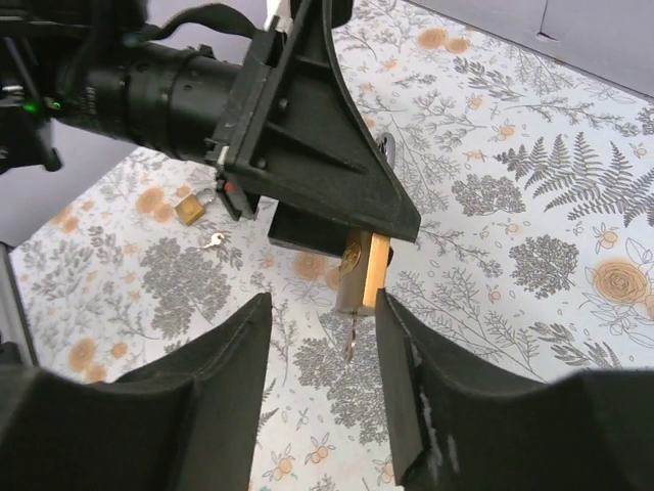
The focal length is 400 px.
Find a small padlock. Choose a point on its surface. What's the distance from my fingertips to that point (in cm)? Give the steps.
Where the fingertips would meet: pixel (323, 301), depth ≈ 14.9 cm
Small padlock: pixel (189, 209), depth ≈ 52.1 cm
Forward = object depth - fingertip depth = 52.1 - 14.9 = 37.2 cm
Right of the fingertips ≈ -17.8 cm
Down from the fingertips ≈ -7.2 cm
Total distance = √(forward² + right² + down²) = √(37.2² + (-17.8)² + (-7.2)²) = 41.9 cm
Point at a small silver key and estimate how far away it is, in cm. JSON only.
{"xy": [217, 239], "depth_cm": 49.7}
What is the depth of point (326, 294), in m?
0.42
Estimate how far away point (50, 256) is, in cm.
58.2
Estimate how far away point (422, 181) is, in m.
0.44
